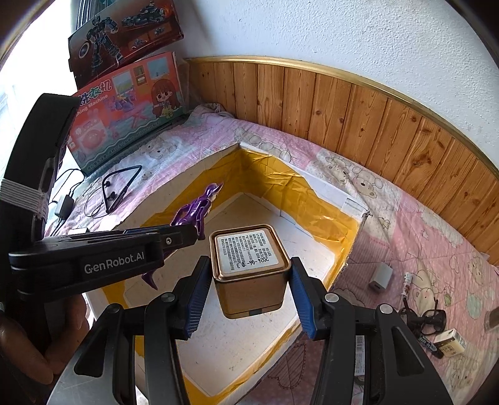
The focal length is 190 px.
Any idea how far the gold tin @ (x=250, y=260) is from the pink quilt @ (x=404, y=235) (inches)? A straight line from the gold tin @ (x=250, y=260) to the pink quilt @ (x=404, y=235) would be 14.8 in long.
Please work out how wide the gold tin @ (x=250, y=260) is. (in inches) The gold tin @ (x=250, y=260) measures 1.8 in across.
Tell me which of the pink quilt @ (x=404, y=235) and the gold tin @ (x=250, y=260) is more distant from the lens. Ranking the pink quilt @ (x=404, y=235) and the gold tin @ (x=250, y=260) by depth, the farther comes out as the pink quilt.
